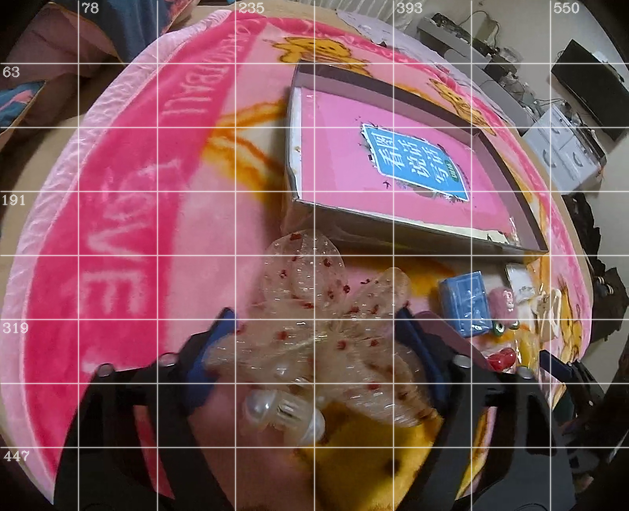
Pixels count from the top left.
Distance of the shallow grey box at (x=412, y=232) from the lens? about 0.131 m
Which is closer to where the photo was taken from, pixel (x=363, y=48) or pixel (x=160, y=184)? pixel (x=160, y=184)
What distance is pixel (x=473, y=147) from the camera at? about 0.306 m
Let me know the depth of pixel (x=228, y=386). about 0.098 m
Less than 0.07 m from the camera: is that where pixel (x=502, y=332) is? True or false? false
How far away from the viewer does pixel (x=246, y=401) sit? about 0.077 m
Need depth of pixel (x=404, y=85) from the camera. about 0.358 m
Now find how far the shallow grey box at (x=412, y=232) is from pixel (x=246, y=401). about 0.119 m
